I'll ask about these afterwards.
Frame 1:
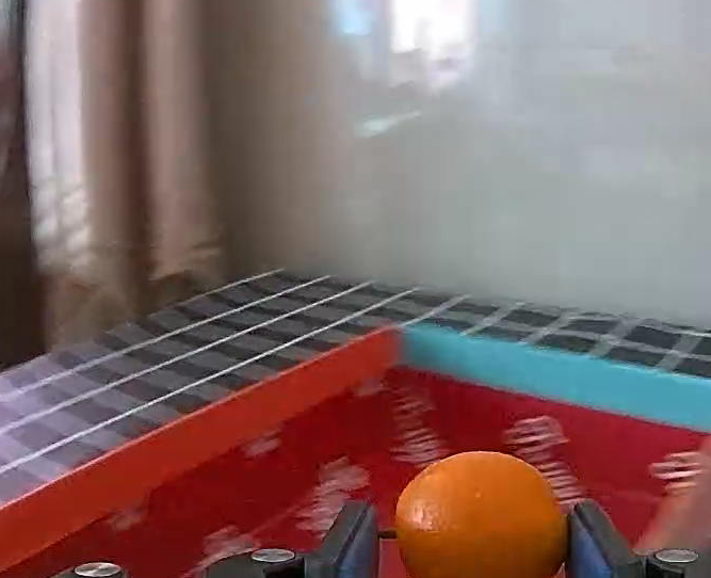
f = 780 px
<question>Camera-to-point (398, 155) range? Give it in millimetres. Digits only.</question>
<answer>662</answer>
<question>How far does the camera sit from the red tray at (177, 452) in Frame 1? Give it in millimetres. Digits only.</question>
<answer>274</answer>
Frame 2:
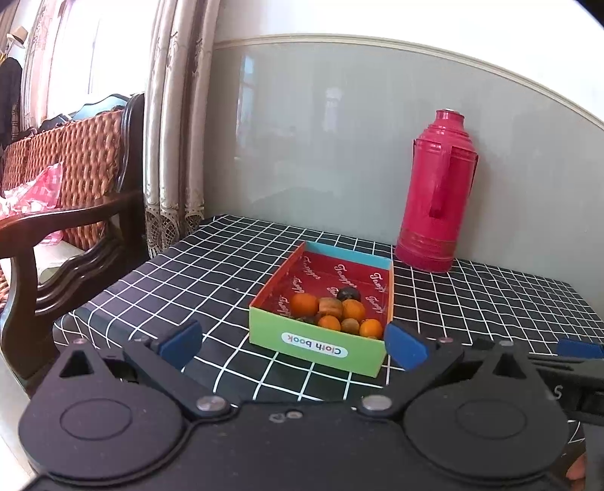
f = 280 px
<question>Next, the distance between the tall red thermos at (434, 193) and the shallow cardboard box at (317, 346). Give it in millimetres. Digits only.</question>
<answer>391</answer>
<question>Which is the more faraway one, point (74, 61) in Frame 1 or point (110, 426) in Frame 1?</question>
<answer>point (74, 61) in Frame 1</answer>
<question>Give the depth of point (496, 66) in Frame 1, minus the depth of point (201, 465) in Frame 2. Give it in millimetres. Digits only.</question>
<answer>552</answer>
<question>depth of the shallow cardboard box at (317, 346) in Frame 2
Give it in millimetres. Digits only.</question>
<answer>310</answer>
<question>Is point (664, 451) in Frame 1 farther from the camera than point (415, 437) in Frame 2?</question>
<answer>yes</answer>
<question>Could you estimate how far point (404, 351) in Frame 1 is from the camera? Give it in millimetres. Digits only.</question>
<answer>367</answer>
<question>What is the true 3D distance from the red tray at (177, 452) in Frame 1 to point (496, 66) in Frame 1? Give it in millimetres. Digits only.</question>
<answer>426</answer>
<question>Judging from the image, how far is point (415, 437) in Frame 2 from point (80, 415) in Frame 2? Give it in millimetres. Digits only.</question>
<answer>75</answer>
